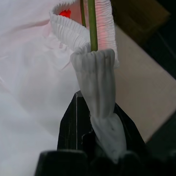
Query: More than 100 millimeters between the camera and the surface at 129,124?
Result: No
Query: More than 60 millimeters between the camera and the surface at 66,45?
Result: Yes
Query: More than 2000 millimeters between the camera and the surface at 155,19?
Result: No
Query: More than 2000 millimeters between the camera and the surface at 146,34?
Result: No
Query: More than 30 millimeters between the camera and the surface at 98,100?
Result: Yes
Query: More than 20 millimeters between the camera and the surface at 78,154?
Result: Yes
